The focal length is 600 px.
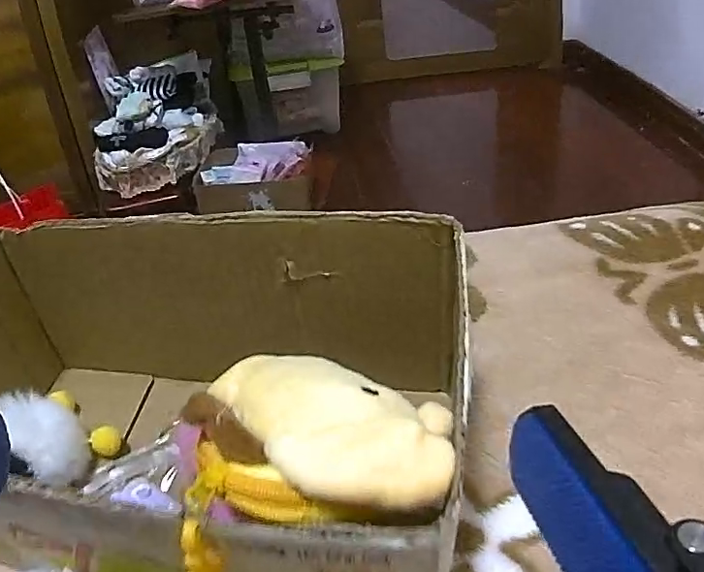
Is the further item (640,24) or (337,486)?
(640,24)

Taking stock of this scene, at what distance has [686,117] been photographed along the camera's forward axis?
1.422 m

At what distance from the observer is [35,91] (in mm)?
1216

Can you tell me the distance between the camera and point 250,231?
26.5 cm

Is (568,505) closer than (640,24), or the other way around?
(568,505)

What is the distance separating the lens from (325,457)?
15.6 centimetres

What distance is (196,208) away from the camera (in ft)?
4.118

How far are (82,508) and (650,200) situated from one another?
4.761 feet

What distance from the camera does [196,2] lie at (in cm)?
98.7

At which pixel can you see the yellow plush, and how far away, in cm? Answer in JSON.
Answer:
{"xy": [331, 428], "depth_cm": 16.4}

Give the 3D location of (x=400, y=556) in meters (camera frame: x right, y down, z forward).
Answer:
(0.014, 0.071, 0.147)

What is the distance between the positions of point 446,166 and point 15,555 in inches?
55.83

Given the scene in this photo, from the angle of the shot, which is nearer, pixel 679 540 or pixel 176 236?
pixel 679 540

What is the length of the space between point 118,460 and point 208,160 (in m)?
1.084

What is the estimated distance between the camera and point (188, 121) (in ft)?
4.115

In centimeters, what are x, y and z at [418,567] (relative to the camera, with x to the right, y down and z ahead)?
(2.0, 7.7, 15.1)

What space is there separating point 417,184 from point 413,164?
0.103 metres

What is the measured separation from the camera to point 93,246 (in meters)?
0.281
